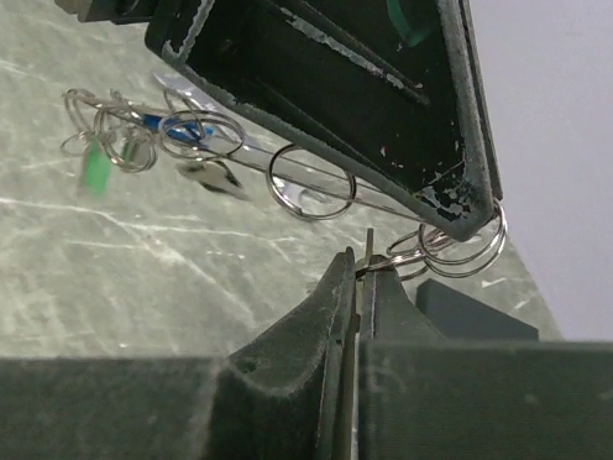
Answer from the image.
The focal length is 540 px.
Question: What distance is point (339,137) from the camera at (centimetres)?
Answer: 12.8 centimetres.

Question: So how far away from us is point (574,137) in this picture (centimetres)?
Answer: 61.2 centimetres.

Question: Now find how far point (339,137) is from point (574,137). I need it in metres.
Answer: 0.587 metres.

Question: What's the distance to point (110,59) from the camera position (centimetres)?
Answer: 55.2 centimetres.

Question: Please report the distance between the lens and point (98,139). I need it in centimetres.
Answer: 50.4 centimetres.

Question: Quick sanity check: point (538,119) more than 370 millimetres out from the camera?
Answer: Yes.

